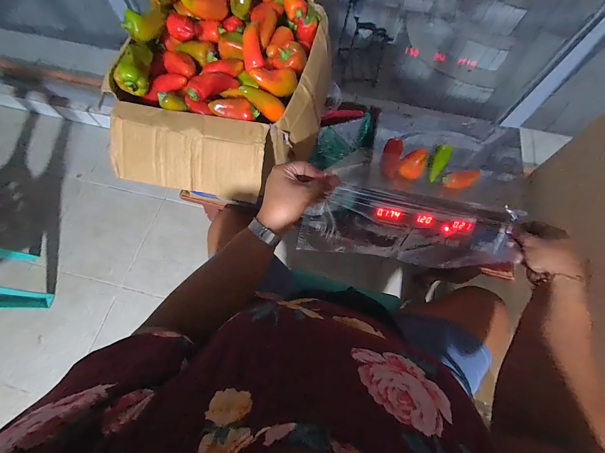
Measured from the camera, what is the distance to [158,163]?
0.412 metres

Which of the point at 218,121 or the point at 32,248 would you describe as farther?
the point at 32,248

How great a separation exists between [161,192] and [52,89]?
31.70 inches

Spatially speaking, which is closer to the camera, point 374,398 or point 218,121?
point 374,398

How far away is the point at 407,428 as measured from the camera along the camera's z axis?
0.190 m

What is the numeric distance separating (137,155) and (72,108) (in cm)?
134.6

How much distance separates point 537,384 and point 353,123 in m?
0.695

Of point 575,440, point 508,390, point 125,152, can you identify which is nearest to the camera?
point 575,440

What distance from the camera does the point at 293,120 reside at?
0.428 metres

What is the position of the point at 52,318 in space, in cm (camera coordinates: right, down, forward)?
(-98.8, 36.4, 102.2)

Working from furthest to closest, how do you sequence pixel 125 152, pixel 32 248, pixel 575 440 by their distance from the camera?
pixel 32 248 → pixel 125 152 → pixel 575 440

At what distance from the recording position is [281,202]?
1.113 feet

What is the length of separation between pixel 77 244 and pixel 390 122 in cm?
128.7

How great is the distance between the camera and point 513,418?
0.321m

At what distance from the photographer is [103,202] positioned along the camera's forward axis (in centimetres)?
117.2

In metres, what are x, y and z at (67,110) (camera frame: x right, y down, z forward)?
(-1.155, -0.570, 1.272)

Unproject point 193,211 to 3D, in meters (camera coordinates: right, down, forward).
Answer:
(-0.528, -0.072, 1.249)

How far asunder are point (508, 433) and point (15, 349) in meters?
1.504

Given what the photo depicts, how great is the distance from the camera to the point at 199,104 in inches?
15.76

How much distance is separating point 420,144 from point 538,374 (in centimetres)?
49.4

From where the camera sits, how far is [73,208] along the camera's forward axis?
1.128 m

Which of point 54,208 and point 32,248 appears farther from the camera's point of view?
point 54,208

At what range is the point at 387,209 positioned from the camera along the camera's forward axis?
0.602m
